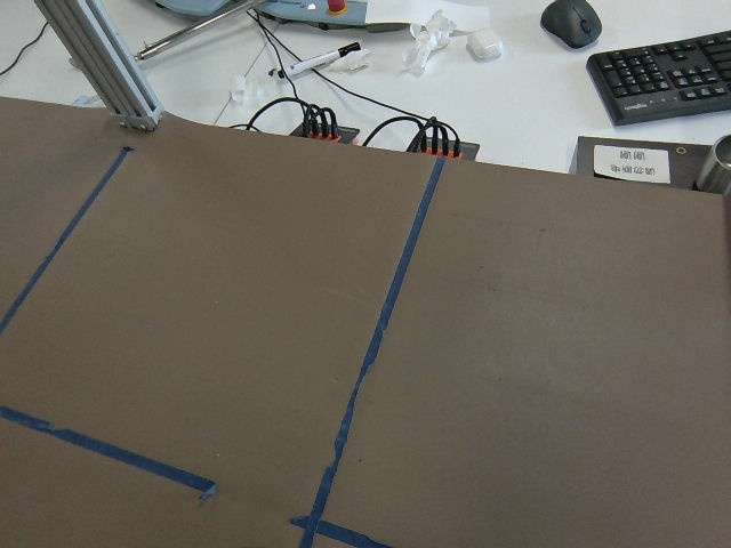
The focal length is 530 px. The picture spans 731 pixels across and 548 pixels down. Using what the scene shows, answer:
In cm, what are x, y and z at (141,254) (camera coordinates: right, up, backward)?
(-25.2, 2.0, -58.9)

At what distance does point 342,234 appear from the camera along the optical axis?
1.857 ft

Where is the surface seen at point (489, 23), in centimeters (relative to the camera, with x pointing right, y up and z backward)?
(20.3, 41.3, -87.5)

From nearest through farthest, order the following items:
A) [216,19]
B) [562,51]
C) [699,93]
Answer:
1. [699,93]
2. [562,51]
3. [216,19]

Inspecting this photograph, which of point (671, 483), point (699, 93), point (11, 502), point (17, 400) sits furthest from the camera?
point (699, 93)

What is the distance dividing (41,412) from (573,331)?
0.503 meters

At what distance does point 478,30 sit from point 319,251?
0.527 metres

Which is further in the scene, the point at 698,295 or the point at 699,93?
the point at 699,93

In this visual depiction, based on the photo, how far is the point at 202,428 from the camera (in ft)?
1.550

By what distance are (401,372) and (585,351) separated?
0.532ft

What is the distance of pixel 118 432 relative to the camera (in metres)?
0.481

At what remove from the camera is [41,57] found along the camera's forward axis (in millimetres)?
1020

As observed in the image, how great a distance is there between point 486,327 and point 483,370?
43 mm

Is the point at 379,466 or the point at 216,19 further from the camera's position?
the point at 216,19

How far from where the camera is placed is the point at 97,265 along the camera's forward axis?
0.590m

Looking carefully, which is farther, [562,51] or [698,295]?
[562,51]

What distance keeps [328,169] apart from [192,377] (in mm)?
277

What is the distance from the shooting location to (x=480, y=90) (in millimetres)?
796

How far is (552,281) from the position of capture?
19.79 inches

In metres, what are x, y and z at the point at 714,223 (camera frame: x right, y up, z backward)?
(0.337, 0.048, -0.510)

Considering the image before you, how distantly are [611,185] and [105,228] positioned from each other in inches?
22.27

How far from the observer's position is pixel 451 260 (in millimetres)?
530

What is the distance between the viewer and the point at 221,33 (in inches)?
38.12
